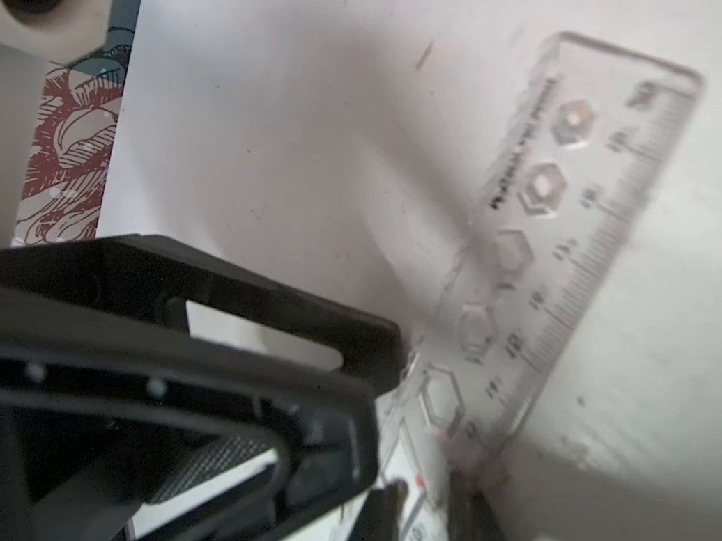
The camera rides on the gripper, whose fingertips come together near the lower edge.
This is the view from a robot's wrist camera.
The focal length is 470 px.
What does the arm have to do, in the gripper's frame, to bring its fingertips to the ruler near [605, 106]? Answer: The gripper should go 31 millimetres right, 72 millimetres up and 18 millimetres forward.
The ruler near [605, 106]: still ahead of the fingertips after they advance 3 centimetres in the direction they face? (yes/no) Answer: No.
